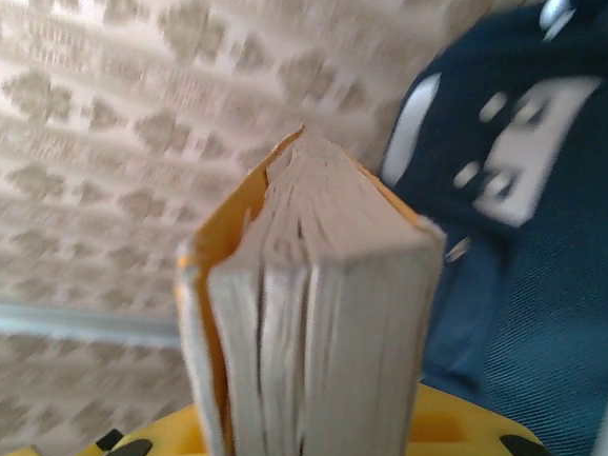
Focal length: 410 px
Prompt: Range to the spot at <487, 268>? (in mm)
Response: around 308mm

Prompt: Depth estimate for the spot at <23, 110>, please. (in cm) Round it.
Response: around 49cm

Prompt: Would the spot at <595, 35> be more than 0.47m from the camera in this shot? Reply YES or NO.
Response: NO

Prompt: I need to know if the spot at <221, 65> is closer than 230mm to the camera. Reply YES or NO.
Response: NO

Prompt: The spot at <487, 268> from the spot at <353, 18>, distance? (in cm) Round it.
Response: around 30cm

